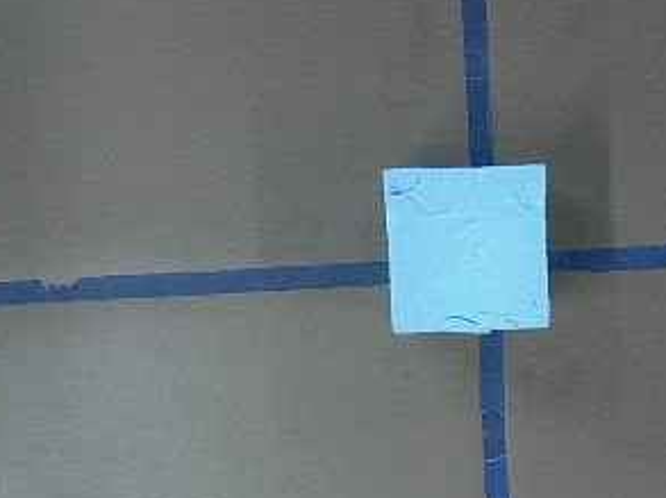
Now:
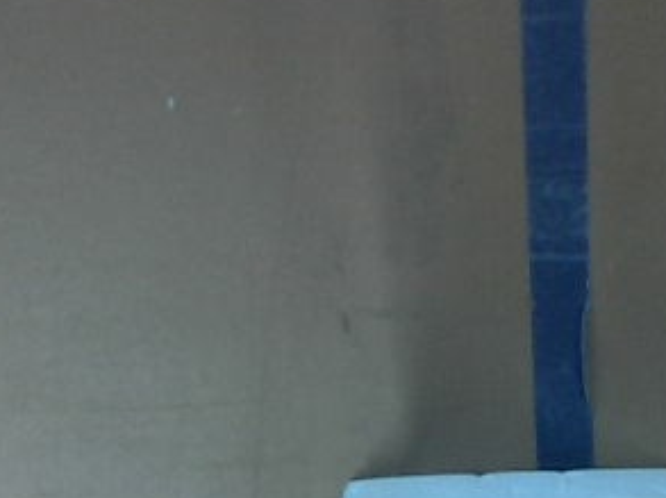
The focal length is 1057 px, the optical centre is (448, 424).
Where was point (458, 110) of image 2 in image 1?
[436, 20]
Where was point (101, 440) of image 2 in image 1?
[285, 161]
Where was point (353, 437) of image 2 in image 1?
[392, 160]
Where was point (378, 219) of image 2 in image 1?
[405, 64]
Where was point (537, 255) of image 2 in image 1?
[469, 80]
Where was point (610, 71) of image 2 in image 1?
[495, 5]
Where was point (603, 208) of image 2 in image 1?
[494, 60]
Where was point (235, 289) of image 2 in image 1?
[346, 94]
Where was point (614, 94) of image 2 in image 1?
[497, 14]
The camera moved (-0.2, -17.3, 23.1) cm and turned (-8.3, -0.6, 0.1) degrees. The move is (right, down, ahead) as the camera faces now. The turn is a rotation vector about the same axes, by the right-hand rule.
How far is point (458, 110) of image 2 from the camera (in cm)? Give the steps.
Same point in image 1: (436, 20)
Lens distortion: small
Without the rotation = (436, 20) rotated by (8.3, 0.6, -0.1) degrees = (446, -167)
Shift in y = -167 - 110 = -277 px
Pixels from centre = -167 - 424 = -591 px
Depth = (focal length * move down - pixels from centre * move ahead) / shift = (1057 * (-17.3) - (-591) * 23.1) / (-277) = (-18286.1 - (-13652.1)) / (-277) = -4634 / (-277) = 16.7 cm
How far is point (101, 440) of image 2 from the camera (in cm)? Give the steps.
Same point in image 1: (285, 161)
Lens distortion: small
Without the rotation = (285, 161) rotated by (8.3, 0.6, -0.1) degrees = (288, -8)
Shift in y = -8 - 440 = -448 px
Pixels from centre = -8 - 424 = -432 px
Depth = (focal length * move down - pixels from centre * move ahead) / shift = (1057 * (-17.3) - (-432) * 23.1) / (-448) = (-18286.1 - (-9979.2)) / (-448) = -8306.9 / (-448) = 18.5 cm
